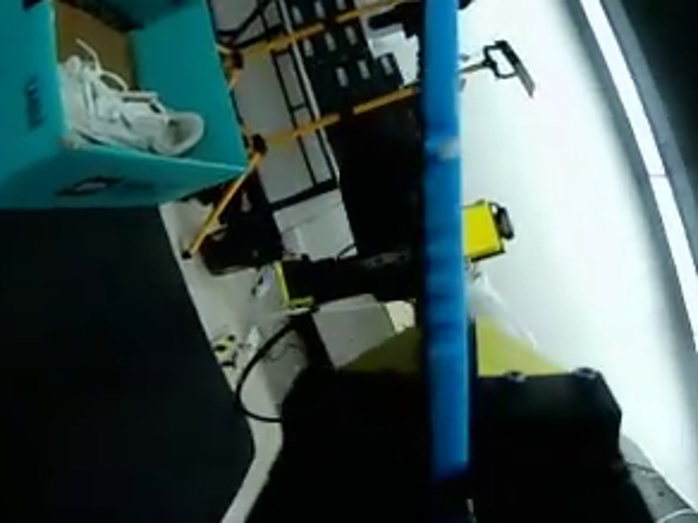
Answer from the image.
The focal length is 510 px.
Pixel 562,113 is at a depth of 2.94m.
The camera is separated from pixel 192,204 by 2.49m.
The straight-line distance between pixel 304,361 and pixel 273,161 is 1.33m.
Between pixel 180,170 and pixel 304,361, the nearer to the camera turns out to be pixel 180,170.
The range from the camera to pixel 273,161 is 3.25m.
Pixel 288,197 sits 3.26m from the camera.
